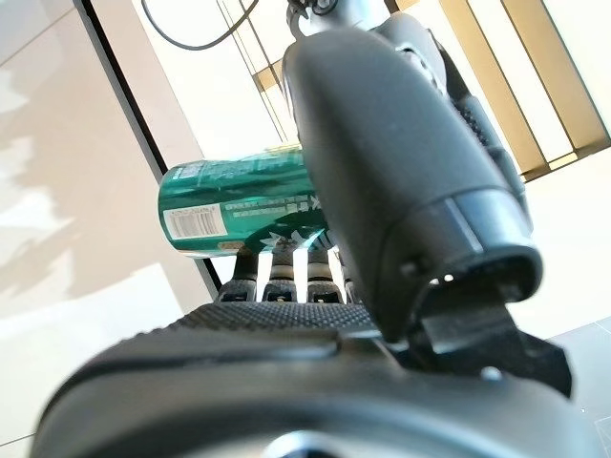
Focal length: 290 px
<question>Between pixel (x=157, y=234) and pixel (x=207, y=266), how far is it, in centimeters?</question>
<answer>6.3 cm</answer>
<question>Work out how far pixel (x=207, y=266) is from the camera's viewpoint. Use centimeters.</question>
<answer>29.4 cm</answer>
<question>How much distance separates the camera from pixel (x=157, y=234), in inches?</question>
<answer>11.8 in</answer>
